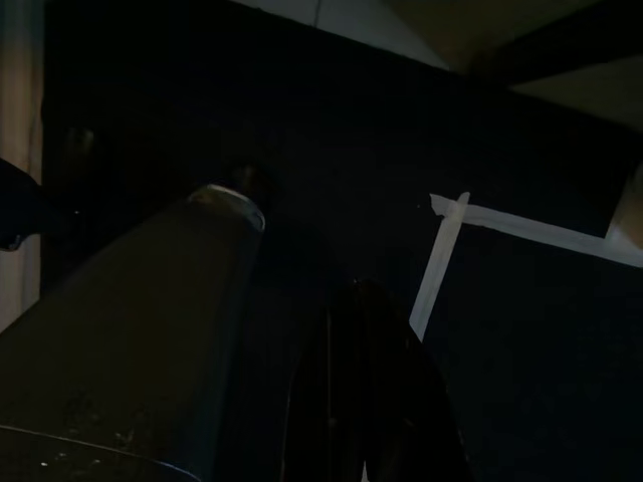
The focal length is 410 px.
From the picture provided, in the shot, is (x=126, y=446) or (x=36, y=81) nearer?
(x=126, y=446)

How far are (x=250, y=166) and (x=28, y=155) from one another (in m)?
0.32

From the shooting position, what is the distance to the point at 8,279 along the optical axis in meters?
0.61

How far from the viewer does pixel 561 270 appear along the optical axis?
0.69 m

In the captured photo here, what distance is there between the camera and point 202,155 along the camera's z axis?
0.60 metres

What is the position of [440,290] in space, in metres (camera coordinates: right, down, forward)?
(0.194, 0.089, 0.665)

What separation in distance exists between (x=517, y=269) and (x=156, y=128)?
61.1cm

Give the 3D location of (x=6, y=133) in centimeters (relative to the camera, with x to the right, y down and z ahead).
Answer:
(-44.8, -14.6, 57.6)

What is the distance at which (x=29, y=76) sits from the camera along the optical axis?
0.57m

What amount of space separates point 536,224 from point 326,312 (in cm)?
67.1

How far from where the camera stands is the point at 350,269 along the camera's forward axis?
25.50 inches

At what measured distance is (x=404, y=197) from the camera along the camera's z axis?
0.63 metres

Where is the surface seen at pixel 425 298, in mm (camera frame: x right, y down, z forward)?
(169, 102, 664)

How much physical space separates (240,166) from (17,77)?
12.81 inches

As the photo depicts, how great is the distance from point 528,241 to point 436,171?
201 millimetres

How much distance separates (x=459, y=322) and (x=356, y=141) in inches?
13.54

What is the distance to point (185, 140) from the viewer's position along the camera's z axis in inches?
23.46

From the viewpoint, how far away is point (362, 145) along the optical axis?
61.3 centimetres

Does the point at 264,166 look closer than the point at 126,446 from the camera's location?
No

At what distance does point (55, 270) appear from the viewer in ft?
2.04
